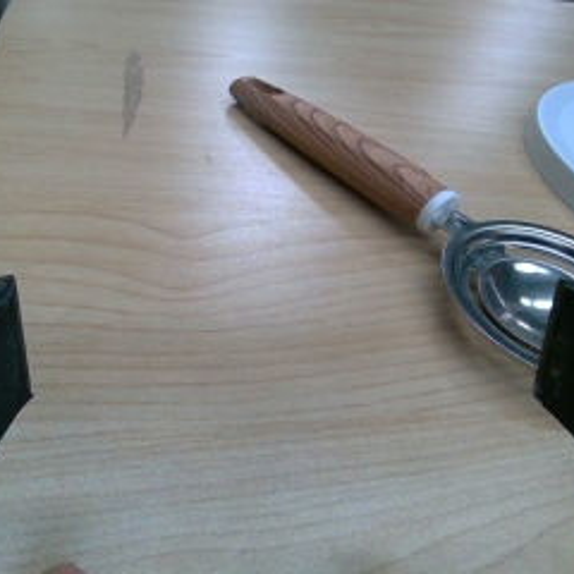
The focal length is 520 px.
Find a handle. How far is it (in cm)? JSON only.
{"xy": [383, 175], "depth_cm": 19.4}
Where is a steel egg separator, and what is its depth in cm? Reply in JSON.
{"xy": [508, 257], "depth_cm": 17.7}
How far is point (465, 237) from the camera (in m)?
0.18
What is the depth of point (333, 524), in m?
0.12
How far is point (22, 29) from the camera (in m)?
0.29
